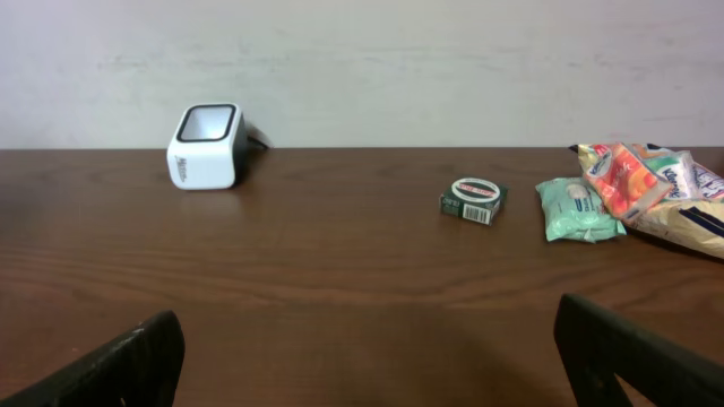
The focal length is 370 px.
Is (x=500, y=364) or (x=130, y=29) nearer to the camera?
(x=500, y=364)

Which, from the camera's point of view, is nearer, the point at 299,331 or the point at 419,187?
the point at 299,331

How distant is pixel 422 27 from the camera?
524 mm

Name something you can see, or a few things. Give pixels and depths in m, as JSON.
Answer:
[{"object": "pale green packet", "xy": [579, 211], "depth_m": 0.382}, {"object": "round label", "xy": [474, 196], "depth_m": 0.432}, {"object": "colourful snack bag", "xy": [656, 187], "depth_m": 0.345}]

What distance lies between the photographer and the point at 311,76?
0.567 metres

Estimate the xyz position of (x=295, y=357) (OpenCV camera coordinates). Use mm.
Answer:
(-48, 120, 281)

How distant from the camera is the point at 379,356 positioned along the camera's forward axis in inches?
11.00

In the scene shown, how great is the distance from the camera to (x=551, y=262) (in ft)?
1.196

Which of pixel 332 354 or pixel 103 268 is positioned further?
pixel 103 268

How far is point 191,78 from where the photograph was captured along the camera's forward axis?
0.578 metres

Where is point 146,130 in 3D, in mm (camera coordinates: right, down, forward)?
(-367, -124, 630)

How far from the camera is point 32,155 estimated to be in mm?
638

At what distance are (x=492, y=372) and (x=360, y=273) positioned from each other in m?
0.146

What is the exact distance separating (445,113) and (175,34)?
0.428 m

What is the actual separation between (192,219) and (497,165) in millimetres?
432

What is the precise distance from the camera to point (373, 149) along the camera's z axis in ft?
2.021

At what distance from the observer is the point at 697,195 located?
349mm

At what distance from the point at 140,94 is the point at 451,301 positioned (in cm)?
58.0
